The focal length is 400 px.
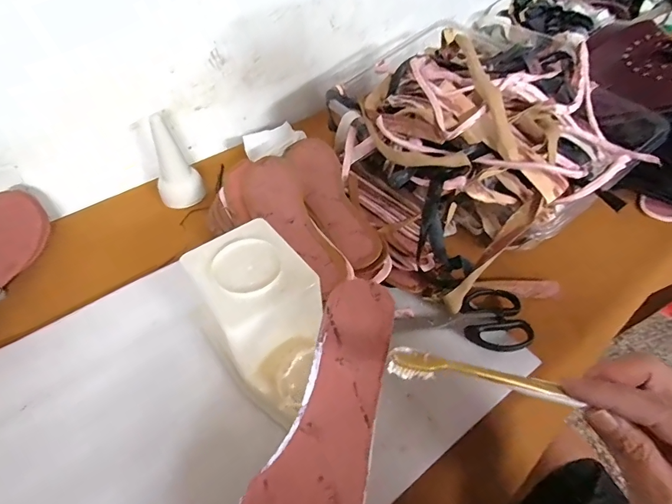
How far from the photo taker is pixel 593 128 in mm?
547

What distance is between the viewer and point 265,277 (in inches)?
14.67

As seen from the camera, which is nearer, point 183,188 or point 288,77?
point 183,188

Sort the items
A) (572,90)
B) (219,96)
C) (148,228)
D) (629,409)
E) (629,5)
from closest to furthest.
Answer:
1. (629,409)
2. (572,90)
3. (148,228)
4. (219,96)
5. (629,5)

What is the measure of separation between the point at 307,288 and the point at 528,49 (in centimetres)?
46.4

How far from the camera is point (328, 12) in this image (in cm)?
68.4

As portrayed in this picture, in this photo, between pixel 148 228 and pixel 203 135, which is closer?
pixel 148 228

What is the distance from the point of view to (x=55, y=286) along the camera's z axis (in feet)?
1.704

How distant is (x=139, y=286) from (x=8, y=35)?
1.092 feet

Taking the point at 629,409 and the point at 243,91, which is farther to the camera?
the point at 243,91

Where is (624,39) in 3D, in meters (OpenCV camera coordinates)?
(0.426, -0.314, 0.599)

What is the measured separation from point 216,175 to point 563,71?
0.528 metres

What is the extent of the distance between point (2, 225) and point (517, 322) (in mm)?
637

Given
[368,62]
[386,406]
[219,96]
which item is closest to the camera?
[386,406]

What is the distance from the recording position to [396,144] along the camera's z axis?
20.23 inches

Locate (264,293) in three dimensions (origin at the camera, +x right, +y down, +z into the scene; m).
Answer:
(-0.065, 0.037, 0.354)

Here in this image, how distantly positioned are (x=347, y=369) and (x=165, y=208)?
0.451 metres

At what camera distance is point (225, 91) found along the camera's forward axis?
2.151ft

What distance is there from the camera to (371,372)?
278mm

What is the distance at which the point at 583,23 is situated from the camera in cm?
84.4

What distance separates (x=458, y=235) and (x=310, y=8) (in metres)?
0.448

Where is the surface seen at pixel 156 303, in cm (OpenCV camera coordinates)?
(-21.4, 6.2, 46.7)

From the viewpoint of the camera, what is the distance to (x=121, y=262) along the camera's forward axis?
0.554 m
